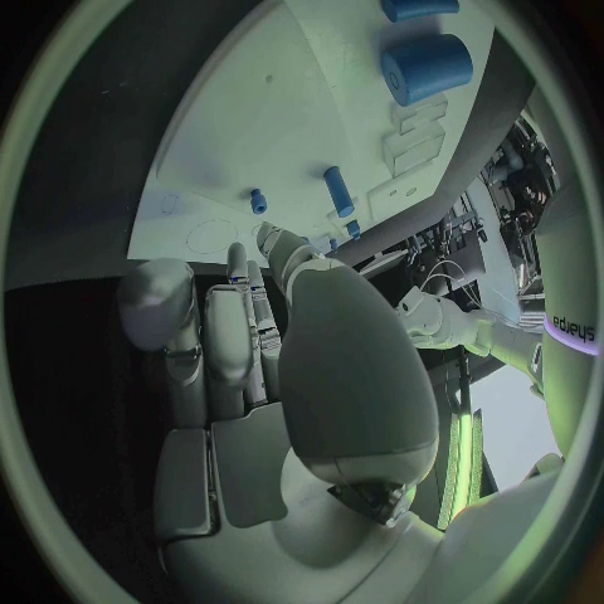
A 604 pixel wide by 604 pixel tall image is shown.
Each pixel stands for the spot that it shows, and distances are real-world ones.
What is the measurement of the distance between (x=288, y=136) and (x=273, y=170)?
31 mm

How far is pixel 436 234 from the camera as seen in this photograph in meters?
0.690

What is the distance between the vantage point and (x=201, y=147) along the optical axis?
3.27 inches

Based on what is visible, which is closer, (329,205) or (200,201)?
(200,201)

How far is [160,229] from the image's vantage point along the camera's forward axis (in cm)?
13.1

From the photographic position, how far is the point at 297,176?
151 millimetres

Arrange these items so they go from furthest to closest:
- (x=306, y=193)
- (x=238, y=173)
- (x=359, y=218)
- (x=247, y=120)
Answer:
1. (x=359, y=218)
2. (x=306, y=193)
3. (x=238, y=173)
4. (x=247, y=120)

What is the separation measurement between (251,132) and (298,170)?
6.3 centimetres

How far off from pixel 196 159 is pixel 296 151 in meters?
0.080

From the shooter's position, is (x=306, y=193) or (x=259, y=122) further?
(x=306, y=193)

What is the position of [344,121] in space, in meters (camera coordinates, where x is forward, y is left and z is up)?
(0.105, -0.038, 0.117)

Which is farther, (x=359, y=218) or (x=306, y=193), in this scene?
(x=359, y=218)

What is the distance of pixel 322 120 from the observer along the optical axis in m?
0.100

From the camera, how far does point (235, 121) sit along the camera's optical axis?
7.8 centimetres

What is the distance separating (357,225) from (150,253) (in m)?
0.307

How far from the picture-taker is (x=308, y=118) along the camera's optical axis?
0.097 metres

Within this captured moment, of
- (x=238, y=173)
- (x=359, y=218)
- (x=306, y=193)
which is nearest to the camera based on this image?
(x=238, y=173)

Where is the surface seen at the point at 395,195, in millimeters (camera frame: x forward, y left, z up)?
(233, -163, 141)

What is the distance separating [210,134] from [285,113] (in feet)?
0.165

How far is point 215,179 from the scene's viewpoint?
11.2cm

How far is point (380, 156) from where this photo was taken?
0.153m

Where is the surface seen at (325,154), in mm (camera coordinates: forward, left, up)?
(134, -26, 110)

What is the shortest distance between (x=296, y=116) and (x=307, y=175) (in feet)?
0.203
